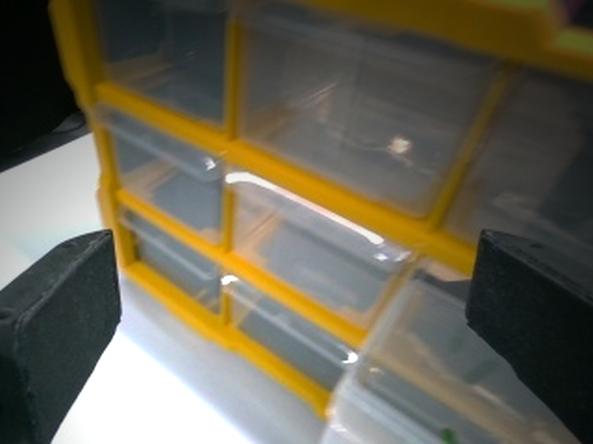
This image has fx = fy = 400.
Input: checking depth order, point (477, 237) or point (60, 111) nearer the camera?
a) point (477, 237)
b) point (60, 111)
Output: a
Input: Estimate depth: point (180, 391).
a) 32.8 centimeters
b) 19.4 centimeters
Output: a
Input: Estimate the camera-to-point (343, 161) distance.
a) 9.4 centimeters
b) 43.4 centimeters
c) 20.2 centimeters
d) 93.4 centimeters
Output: c
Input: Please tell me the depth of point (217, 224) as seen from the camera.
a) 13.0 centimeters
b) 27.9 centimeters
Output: b
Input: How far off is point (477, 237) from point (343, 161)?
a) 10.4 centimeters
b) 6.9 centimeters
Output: b
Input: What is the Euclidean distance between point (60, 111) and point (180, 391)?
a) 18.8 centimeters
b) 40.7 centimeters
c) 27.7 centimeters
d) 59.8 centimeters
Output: d
